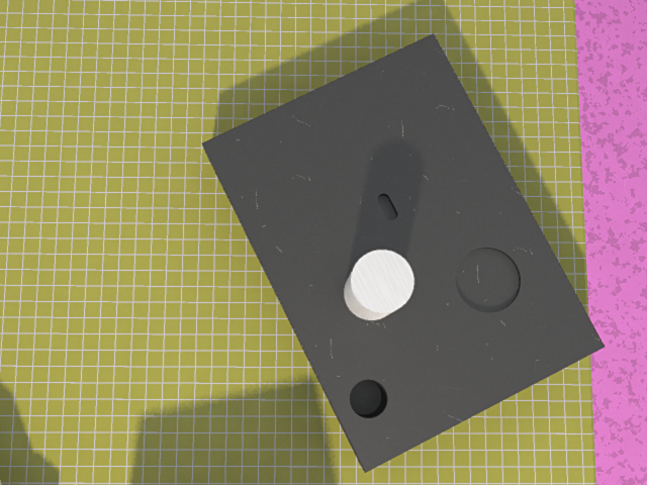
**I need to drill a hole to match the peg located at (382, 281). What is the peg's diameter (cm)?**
3

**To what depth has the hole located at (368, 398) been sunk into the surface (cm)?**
3

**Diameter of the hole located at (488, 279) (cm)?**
3

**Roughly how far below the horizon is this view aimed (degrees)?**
81

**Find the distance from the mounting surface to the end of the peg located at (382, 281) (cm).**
6

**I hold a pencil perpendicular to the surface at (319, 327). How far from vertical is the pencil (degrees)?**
0

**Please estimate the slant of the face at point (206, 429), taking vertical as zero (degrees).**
90

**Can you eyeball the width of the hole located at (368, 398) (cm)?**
2

